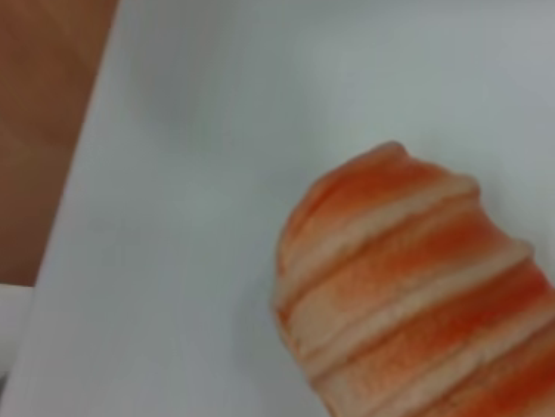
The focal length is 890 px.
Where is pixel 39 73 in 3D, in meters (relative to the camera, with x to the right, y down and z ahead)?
(-0.320, -0.183, 1.246)

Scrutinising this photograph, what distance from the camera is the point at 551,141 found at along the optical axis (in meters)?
0.258

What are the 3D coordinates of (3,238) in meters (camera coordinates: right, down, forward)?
(-0.338, 0.037, 1.155)

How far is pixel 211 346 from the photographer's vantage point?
24.8 centimetres

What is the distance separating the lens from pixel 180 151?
0.899 feet

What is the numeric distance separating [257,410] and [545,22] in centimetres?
14.7

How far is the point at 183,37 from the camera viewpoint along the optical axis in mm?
290

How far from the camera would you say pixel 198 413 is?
242 millimetres

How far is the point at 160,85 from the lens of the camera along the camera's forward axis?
11.20 inches

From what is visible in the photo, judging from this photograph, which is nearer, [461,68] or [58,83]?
[461,68]

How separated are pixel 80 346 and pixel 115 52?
0.095m

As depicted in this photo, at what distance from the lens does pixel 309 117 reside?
27.2 cm

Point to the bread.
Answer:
[473,363]

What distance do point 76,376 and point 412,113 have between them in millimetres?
122

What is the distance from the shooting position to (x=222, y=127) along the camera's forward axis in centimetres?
27.5

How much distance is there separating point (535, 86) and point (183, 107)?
10.8cm

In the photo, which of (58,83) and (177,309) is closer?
(177,309)

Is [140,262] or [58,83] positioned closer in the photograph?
[140,262]
